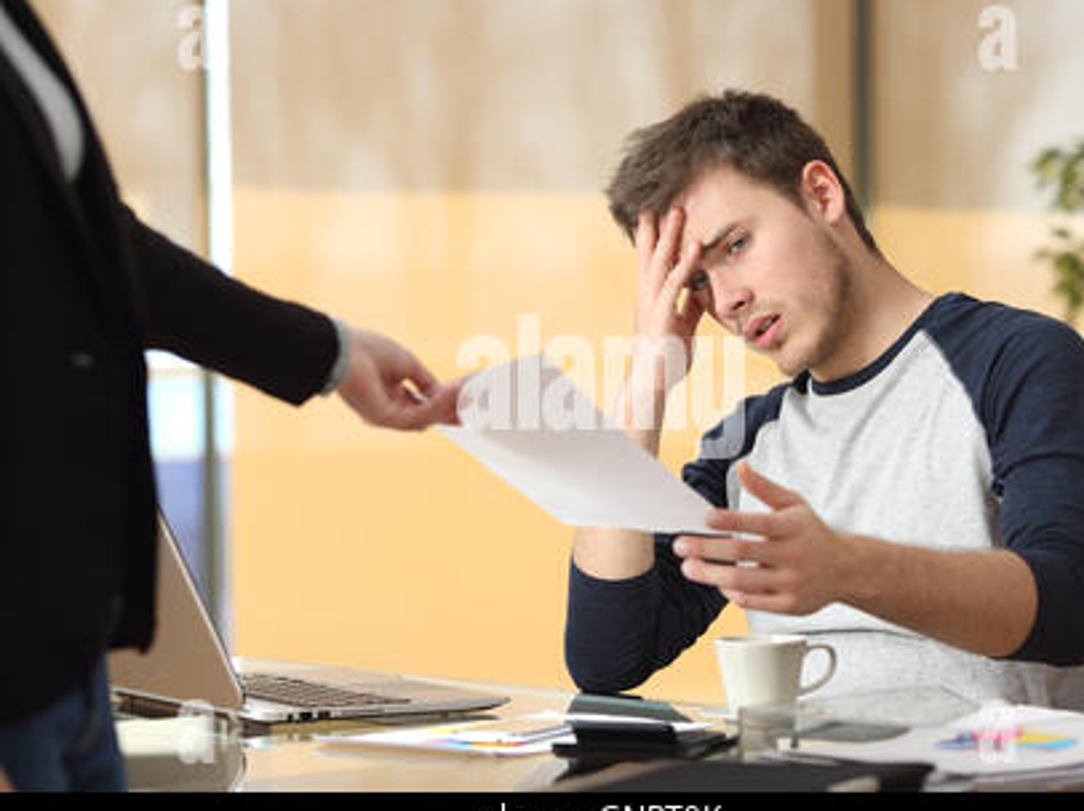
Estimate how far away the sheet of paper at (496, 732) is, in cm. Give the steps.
Opposite edges: (351, 747), (702, 722)
Real size ≈ 33.2 cm
Apparent size = √((702 - 351)² + (747 - 722)²) = 352 px
Focal length ≈ 2780 px
Distance = focal length × real size / apparent size = 2780 × 33.2 / 352 = 262.2 cm
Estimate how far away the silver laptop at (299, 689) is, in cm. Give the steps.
Opposite edges: (158, 517), (506, 702)
Real size ≈ 39.5 cm
Apparent size = √((506 - 158)² + (702 - 517)²) = 394 px
Distance = focal length × real size / apparent size = 2780 × 39.5 / 394 = 278.7 cm
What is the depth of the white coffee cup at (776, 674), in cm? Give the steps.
Opposite edges: (719, 673), (838, 664)
Real size ≈ 11.2 cm
Apparent size = √((838 - 719)² + (673 - 664)²) = 119 px
Distance = focal length × real size / apparent size = 2780 × 11.2 / 119 = 261.6 cm
